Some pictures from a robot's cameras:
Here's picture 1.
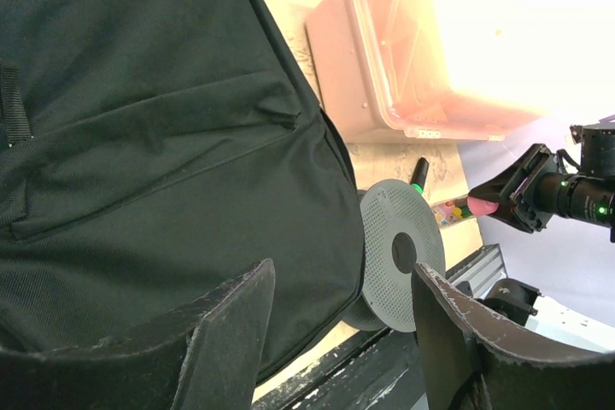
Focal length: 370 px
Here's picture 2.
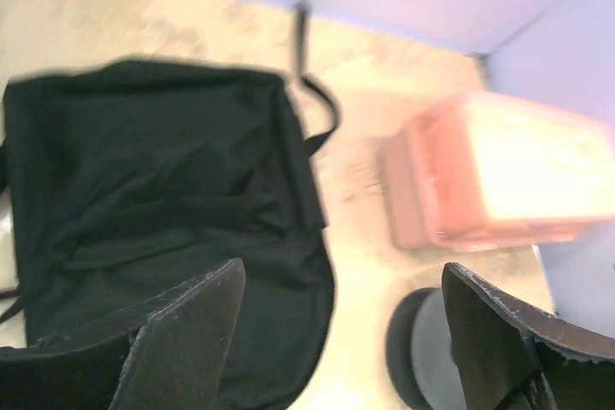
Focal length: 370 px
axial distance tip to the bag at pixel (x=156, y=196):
16.7 cm
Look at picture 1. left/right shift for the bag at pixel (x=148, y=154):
left: 14.5 cm
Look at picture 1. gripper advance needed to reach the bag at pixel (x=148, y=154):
12.2 cm
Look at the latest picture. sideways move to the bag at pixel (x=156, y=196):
left: 19.4 cm
